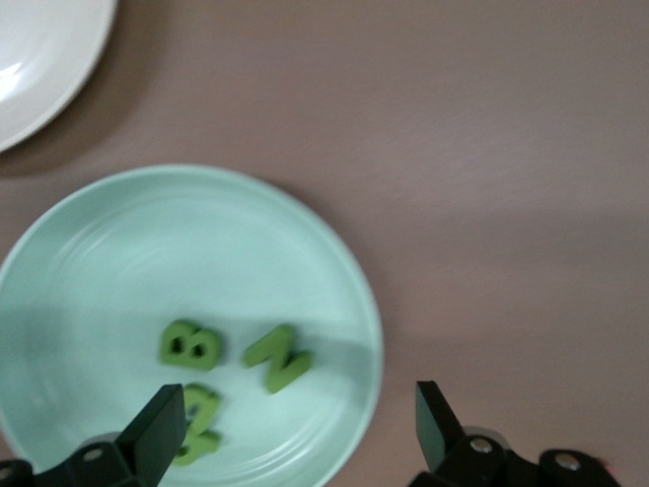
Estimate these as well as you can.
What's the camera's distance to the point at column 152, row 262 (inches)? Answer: Along the camera's viewing axis, the point at column 152, row 262 is 8.3 inches out.
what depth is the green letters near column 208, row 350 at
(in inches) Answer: The estimated depth of the green letters near column 208, row 350 from the camera is 8.3 inches.
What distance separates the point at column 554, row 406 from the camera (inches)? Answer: The range from the camera to the point at column 554, row 406 is 9.4 inches.
